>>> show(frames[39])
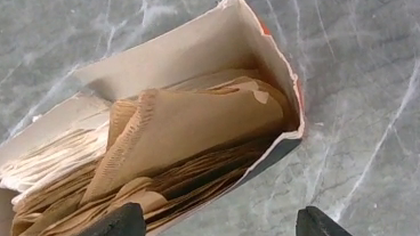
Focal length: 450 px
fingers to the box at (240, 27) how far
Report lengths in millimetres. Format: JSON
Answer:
{"value_mm": 66}
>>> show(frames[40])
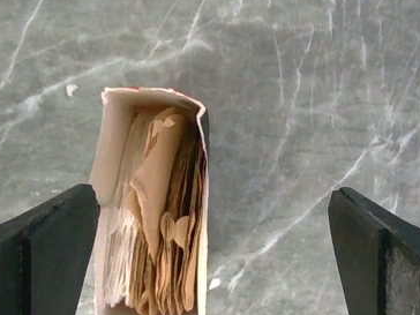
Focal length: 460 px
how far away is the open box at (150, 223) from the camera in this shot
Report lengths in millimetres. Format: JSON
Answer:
{"value_mm": 250}
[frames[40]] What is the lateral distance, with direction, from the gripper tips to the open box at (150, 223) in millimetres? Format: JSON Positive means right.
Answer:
{"right_mm": -41}
